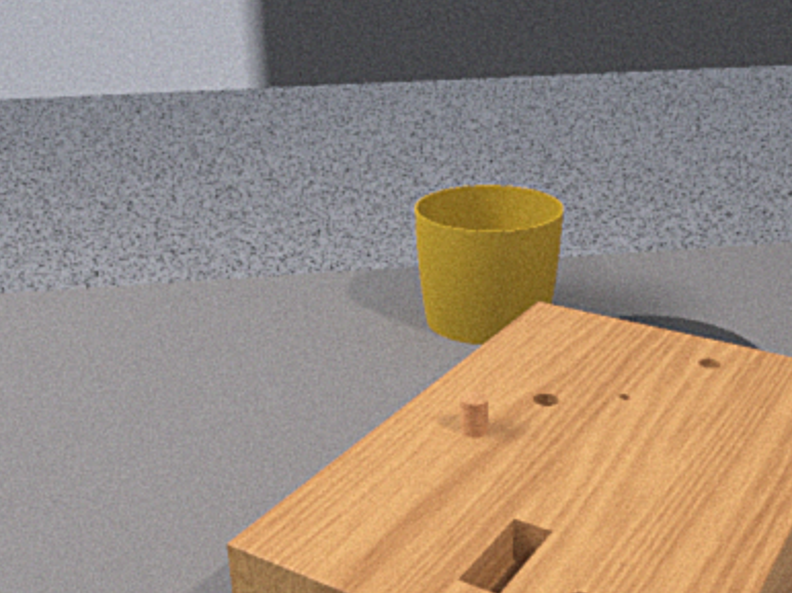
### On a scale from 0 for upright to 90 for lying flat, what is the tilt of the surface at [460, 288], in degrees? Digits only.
5

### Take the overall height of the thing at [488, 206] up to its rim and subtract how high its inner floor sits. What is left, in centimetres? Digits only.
6

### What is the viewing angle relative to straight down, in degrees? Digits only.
67

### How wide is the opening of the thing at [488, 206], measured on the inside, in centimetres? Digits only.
8

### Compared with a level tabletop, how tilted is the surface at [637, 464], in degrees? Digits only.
0

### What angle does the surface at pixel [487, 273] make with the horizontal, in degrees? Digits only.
86

